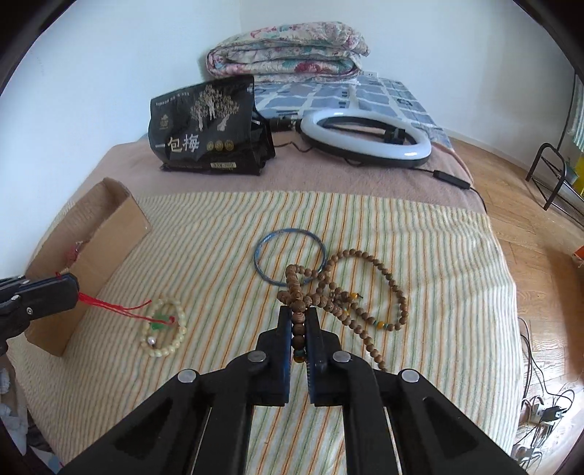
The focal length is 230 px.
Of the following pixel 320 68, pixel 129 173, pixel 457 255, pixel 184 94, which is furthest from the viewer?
pixel 320 68

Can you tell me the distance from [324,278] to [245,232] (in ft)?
0.34

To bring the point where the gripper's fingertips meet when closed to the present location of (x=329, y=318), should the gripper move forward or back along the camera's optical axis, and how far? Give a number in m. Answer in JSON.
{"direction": "forward", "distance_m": 0.053}

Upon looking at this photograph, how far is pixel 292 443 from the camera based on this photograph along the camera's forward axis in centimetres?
12.4

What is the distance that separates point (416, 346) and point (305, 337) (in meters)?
0.12

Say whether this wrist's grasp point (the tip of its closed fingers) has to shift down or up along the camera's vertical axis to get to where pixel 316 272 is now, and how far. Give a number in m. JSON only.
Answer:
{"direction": "up", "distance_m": 0.020}

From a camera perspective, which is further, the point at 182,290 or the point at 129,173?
the point at 129,173

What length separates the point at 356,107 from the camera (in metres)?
0.55

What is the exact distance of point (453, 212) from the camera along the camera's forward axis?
0.24 m

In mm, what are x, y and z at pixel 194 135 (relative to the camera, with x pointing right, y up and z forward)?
(-162, 192, 303)

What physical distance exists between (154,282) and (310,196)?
213 mm

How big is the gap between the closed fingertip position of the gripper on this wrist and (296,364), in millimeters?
60

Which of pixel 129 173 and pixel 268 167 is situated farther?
pixel 129 173

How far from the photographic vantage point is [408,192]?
0.28m

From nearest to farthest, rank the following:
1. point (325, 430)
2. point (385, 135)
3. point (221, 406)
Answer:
point (221, 406)
point (325, 430)
point (385, 135)

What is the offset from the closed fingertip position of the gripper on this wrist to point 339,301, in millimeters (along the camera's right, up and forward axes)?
(38, -5, 59)

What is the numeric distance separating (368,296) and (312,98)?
0.71 m

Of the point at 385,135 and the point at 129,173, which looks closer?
the point at 385,135

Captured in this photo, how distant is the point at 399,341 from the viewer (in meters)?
0.16

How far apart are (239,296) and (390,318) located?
0.14 metres

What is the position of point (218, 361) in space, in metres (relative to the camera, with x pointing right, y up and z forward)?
(-0.063, -0.091, 0.166)

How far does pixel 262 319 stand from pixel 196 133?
0.996 ft

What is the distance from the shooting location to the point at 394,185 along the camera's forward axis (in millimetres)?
286

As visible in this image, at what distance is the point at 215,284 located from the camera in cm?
20.9

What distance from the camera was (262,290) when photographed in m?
0.20

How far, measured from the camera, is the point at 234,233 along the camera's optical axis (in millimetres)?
245

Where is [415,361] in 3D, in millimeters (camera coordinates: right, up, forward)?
(101, -90, 151)
